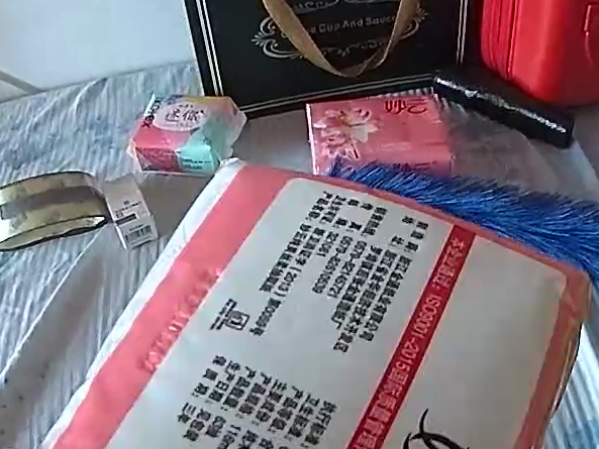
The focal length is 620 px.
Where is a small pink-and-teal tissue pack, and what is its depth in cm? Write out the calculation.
Pixel: (187, 133)
Edges: (131, 134), (237, 137)
Apparent size = sqrt((237 - 131)**2 + (137 - 134)**2) = 106 px
Physical size ~ 9.8 cm
Distance = focal length * physical size / apparent size = 620 * 9.8 / 106 = 57.3 cm
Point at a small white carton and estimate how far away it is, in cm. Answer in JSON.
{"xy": [131, 211], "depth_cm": 50.9}
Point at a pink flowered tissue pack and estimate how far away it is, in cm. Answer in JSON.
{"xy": [377, 128], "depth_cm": 50.3}
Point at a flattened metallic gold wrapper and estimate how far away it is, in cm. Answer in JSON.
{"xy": [47, 211], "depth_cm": 49.9}
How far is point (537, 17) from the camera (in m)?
0.483
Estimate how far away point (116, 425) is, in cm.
10.2
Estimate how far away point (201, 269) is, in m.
0.117
